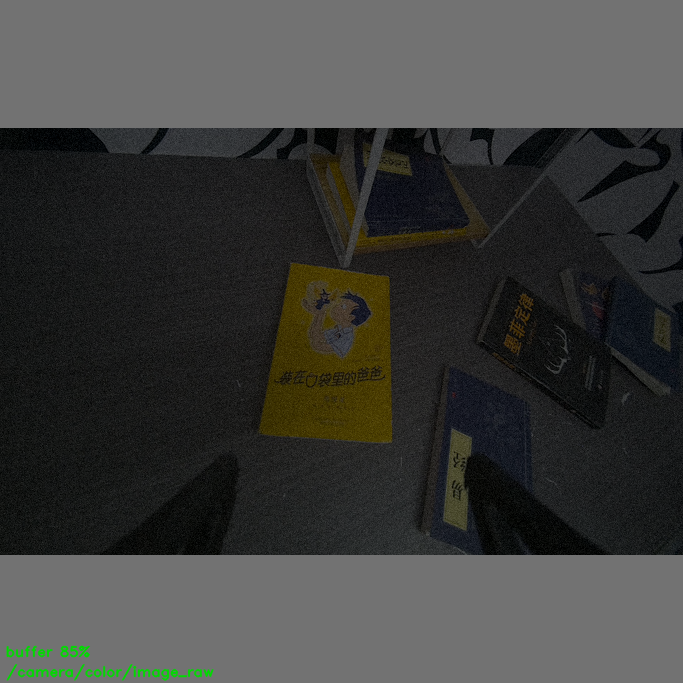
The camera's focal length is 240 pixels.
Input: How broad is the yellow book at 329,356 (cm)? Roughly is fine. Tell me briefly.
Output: In reality, the yellow book at 329,356 is 14 cm wide.
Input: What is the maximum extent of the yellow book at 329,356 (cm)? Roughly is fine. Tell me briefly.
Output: The true length of the yellow book at 329,356, not its pixel size, is 21 cm.
